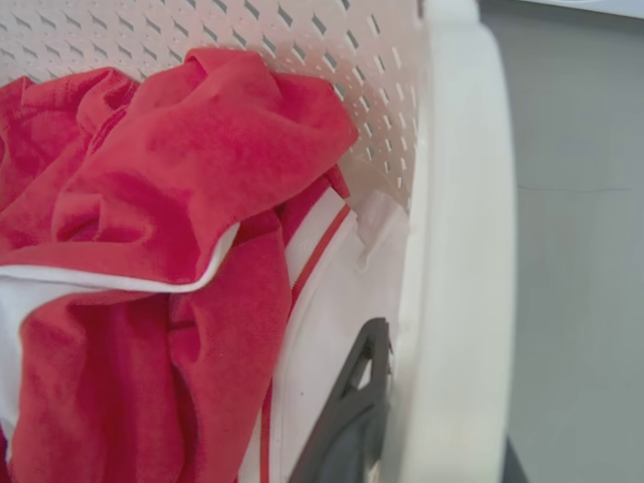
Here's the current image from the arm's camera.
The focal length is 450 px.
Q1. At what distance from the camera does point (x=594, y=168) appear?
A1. 19.7 cm

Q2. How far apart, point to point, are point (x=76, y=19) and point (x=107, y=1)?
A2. 1.9 cm

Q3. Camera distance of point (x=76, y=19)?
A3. 19.9 cm

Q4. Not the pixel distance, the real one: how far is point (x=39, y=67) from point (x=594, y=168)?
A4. 25.0 cm

